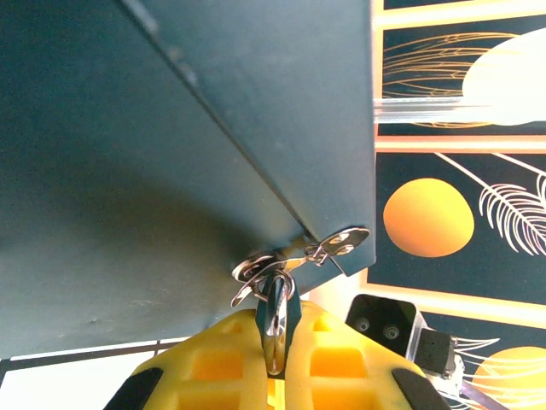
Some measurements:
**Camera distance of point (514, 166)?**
70.5cm

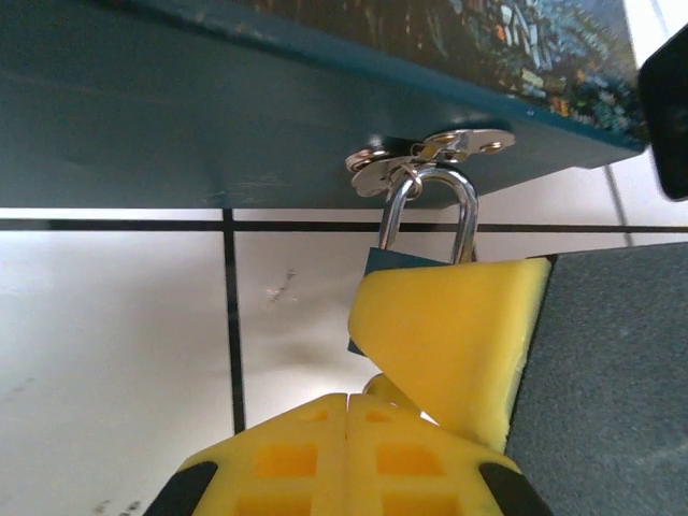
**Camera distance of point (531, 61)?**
9.1cm

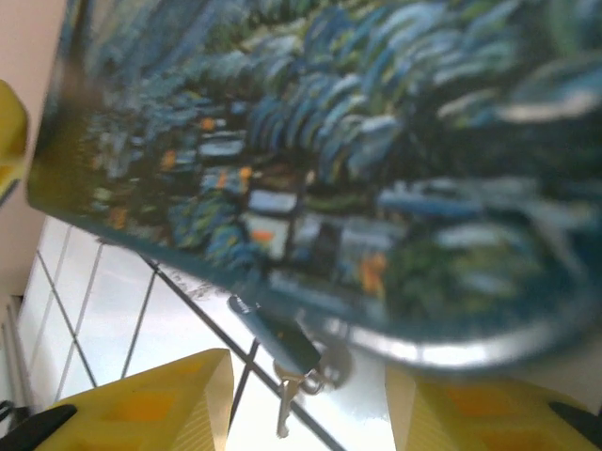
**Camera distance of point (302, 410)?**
12.3cm

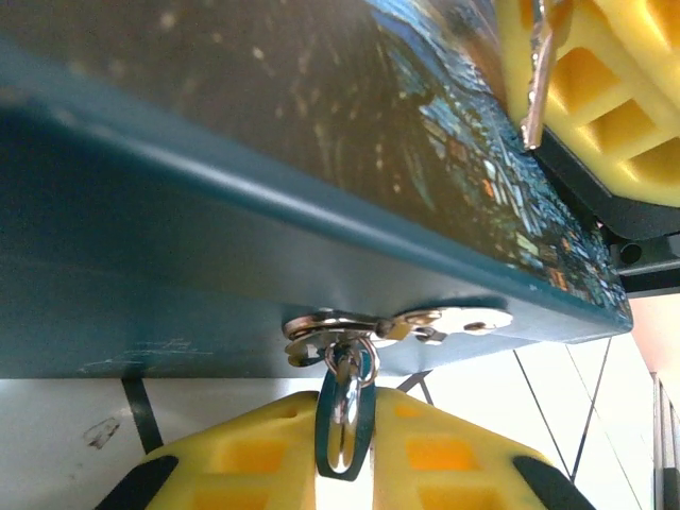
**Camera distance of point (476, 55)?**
8.0cm

